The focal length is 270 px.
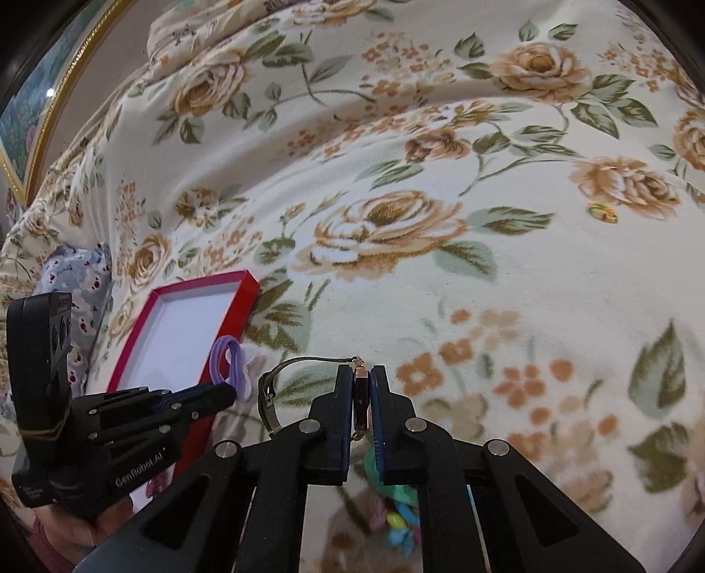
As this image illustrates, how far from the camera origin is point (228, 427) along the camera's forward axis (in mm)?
181

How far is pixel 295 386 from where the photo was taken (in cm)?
18.2

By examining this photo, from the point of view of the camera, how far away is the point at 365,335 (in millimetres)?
182

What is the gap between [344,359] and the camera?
176mm

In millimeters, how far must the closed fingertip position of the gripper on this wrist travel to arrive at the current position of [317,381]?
59

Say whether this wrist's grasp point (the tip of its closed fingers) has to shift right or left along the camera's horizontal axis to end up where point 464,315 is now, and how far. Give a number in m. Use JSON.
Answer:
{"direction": "right", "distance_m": 0.065}

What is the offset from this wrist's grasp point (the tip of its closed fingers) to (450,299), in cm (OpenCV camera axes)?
(5.9, -3.8, 4.0)

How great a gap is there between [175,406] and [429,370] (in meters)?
0.153

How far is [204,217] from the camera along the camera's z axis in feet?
1.458

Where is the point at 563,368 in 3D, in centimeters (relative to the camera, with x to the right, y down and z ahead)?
(11.2, 3.6, 11.3)

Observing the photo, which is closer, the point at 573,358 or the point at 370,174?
the point at 573,358

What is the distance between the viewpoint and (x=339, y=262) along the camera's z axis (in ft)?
0.773

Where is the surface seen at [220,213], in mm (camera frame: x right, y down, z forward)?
(-256, -164, 438)

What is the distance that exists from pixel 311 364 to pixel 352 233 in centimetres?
12.8

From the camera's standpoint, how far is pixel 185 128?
355 millimetres

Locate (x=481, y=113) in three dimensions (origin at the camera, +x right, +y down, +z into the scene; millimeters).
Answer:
(179, -274, 292)

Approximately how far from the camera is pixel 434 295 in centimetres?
17.6

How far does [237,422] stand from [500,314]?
202 millimetres

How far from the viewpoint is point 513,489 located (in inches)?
1.89

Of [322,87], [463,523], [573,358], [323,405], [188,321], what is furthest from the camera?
[322,87]

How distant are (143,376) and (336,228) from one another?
1.007 ft

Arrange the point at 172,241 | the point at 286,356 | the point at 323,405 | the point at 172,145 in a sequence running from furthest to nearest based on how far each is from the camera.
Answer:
the point at 172,241 → the point at 172,145 → the point at 286,356 → the point at 323,405

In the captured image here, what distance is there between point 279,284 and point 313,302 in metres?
0.058

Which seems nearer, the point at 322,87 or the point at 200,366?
the point at 200,366

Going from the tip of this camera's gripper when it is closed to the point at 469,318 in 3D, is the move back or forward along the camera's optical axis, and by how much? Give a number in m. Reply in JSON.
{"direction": "forward", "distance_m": 0.027}

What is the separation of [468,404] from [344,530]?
9.7cm

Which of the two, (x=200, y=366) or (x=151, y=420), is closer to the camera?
(x=151, y=420)
